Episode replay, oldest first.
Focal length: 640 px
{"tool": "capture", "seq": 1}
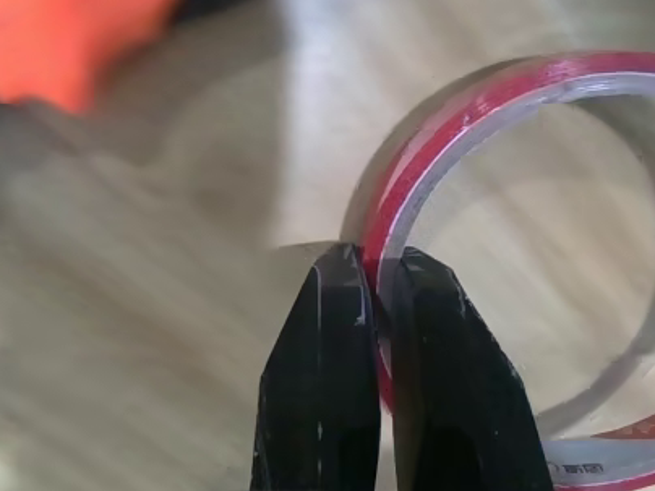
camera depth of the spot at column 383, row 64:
11.8 cm
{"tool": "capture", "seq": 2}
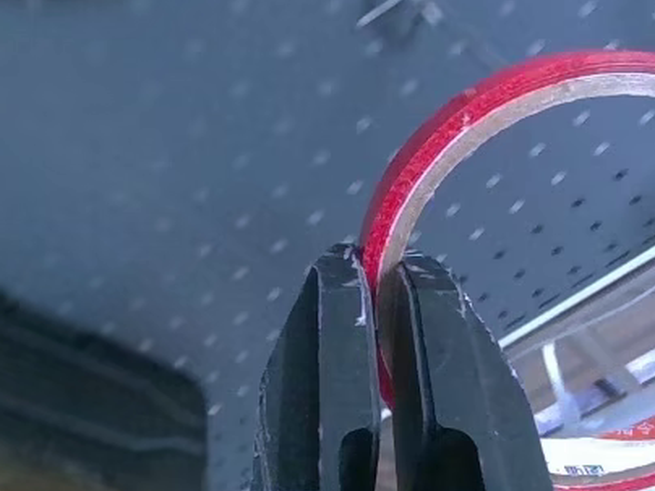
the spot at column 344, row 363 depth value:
9.1 cm
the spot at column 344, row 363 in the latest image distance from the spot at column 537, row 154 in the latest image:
25.8 cm
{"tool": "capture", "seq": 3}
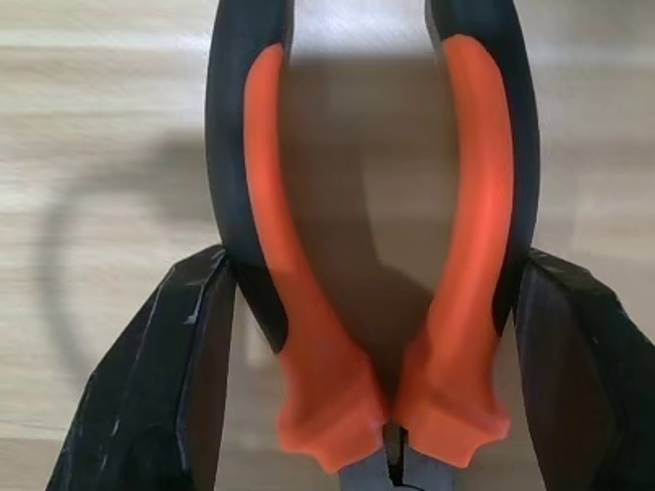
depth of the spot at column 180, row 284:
10.5 cm
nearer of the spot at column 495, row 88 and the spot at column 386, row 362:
the spot at column 495, row 88
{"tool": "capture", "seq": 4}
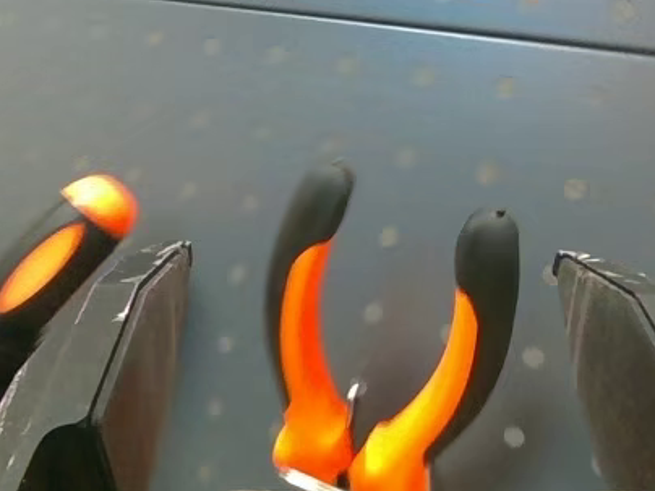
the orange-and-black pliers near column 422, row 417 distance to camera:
16.3 cm
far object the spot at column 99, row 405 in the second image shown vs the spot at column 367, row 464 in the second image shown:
the spot at column 99, row 405 in the second image shown
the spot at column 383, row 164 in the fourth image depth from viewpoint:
20.1 cm
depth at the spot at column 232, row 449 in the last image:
22.8 cm
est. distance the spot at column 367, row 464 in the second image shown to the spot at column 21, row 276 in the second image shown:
26.2 cm
